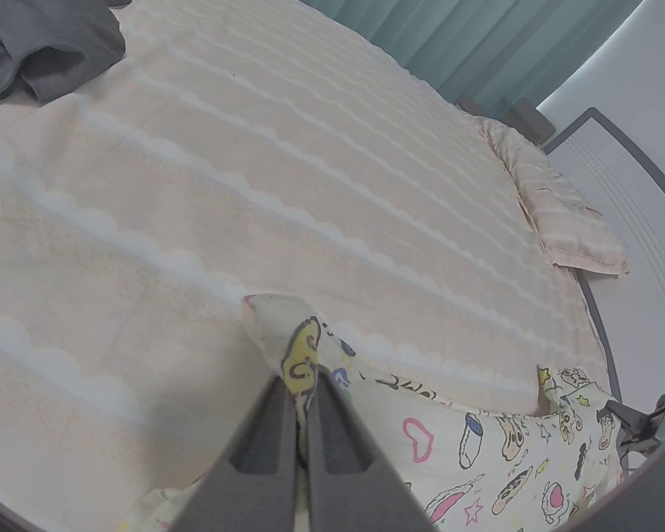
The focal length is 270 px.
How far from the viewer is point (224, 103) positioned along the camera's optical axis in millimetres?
223

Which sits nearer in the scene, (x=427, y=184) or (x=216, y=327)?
(x=216, y=327)

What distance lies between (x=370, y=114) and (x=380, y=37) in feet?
3.21

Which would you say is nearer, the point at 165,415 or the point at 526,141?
the point at 165,415

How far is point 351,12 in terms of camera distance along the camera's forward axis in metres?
0.88

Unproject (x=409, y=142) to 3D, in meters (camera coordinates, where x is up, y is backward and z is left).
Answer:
(0.201, -0.424, -0.134)

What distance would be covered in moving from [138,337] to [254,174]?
0.14 meters

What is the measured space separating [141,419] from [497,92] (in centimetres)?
172.7

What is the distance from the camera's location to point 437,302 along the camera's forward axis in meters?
0.26

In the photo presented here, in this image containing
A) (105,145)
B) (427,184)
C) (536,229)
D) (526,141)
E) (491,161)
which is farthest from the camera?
(526,141)

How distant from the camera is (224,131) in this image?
0.21 meters

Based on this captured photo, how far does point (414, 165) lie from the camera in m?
0.39

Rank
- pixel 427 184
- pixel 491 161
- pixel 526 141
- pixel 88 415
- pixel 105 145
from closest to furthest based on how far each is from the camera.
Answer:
pixel 88 415 < pixel 105 145 < pixel 427 184 < pixel 491 161 < pixel 526 141

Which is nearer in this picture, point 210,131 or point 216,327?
point 216,327

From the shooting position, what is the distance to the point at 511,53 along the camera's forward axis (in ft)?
3.17

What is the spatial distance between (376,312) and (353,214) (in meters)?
0.09

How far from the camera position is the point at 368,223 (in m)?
0.26

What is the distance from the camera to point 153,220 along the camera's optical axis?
5.55 inches

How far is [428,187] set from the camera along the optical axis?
37.3cm

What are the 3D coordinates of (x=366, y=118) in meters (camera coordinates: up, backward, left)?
(0.221, -0.379, -0.056)

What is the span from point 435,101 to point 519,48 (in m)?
0.78

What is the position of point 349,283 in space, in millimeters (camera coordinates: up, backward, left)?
(-13, -208, -12)

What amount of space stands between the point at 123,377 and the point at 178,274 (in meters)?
0.06
